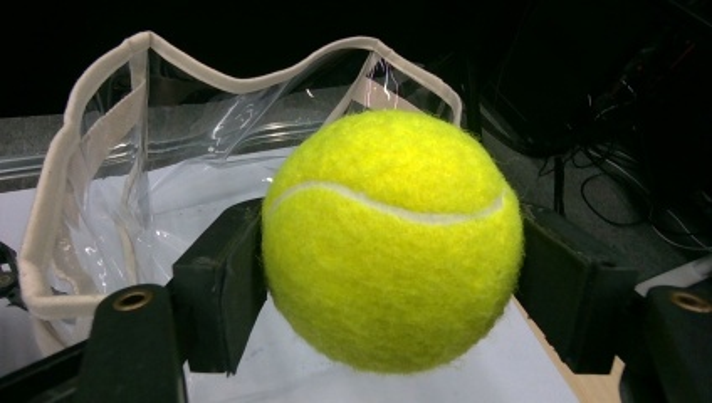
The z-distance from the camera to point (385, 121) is 8.1 centimeters.
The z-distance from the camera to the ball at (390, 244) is 6.8 centimeters.
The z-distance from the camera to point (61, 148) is 15.6 centimeters.
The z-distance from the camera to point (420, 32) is 132.2 centimeters.
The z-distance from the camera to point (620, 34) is 117.1 centimeters.
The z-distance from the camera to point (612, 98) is 154.8 centimeters.
